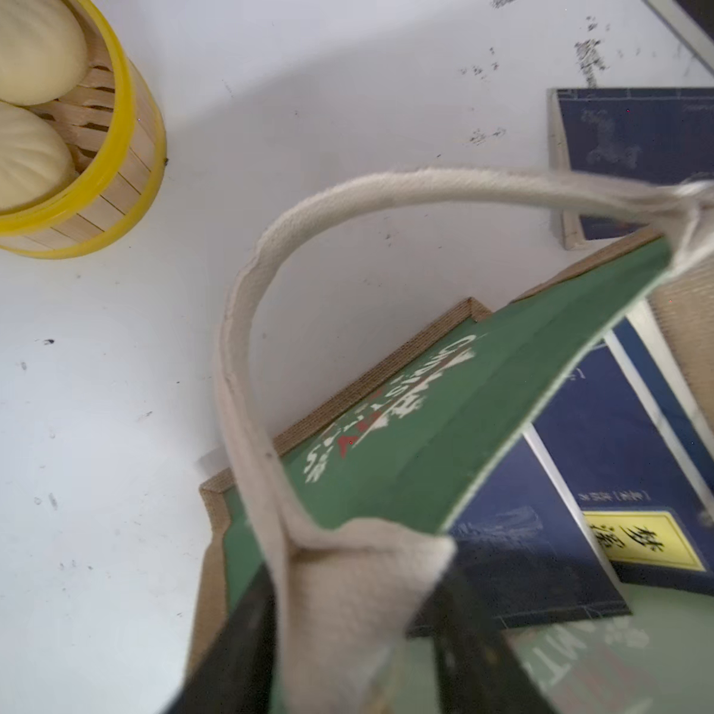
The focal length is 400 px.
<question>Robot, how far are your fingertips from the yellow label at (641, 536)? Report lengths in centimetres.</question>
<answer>Roughly 17.5 cm.</answer>
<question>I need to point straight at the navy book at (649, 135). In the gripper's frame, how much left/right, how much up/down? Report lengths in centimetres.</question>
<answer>The sideways and vertical offset from the gripper's axis to the navy book at (649, 135) is 25.7 cm to the right and 8.6 cm up.</answer>
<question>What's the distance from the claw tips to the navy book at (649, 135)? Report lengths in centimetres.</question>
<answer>It's 42.6 cm.</answer>
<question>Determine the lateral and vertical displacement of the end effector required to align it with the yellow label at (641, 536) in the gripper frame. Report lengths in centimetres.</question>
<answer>It's 14.0 cm to the right and 7.6 cm down in the gripper's frame.</answer>
